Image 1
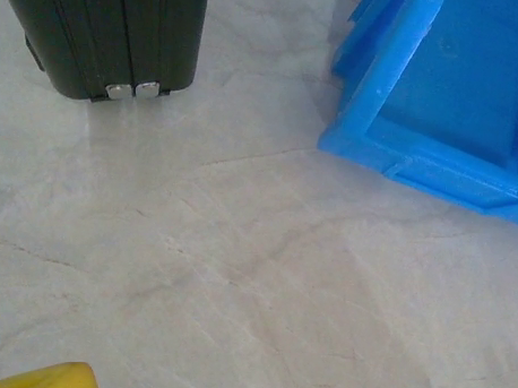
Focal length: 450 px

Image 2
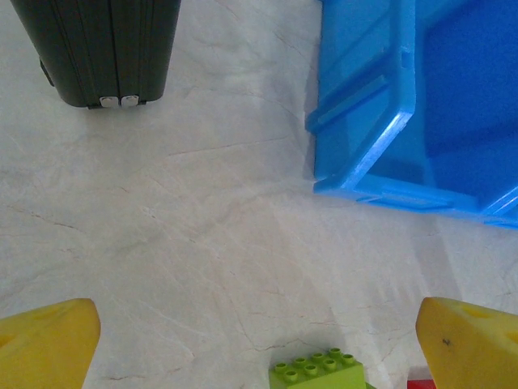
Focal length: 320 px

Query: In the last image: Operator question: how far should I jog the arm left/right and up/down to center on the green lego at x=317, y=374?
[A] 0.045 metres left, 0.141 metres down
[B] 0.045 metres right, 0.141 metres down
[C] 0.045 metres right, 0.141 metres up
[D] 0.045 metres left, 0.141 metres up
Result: [B] 0.045 metres right, 0.141 metres down
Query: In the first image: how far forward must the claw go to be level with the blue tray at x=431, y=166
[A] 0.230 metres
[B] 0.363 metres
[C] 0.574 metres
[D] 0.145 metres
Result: [D] 0.145 metres
